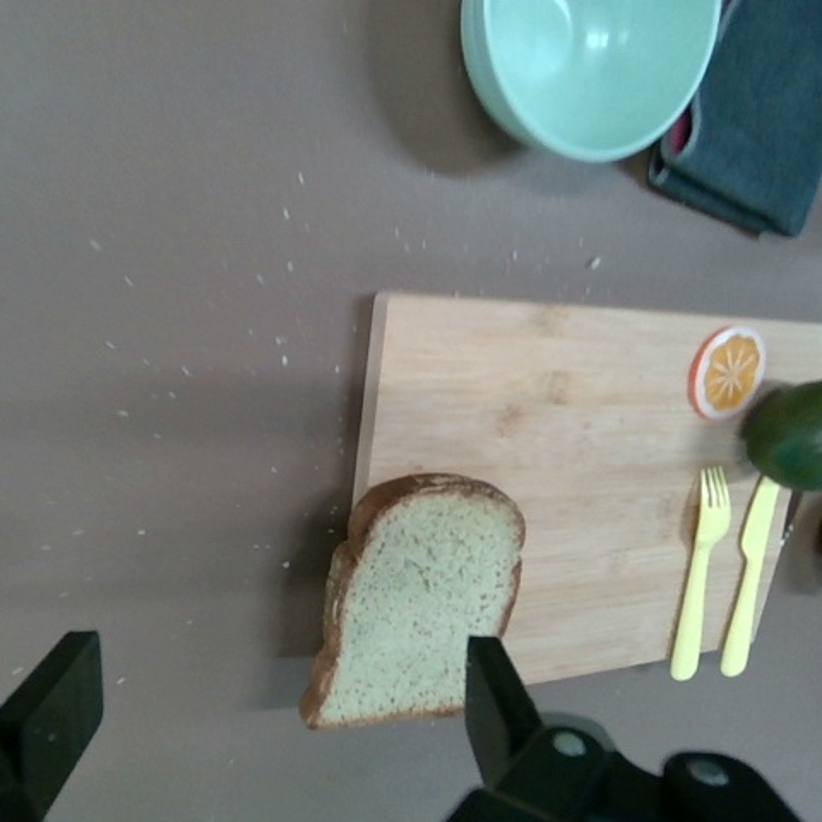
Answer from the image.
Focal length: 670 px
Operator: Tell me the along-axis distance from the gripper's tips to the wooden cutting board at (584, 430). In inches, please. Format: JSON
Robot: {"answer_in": 8.6}
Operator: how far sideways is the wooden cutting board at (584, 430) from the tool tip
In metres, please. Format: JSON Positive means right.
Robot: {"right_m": 0.157}
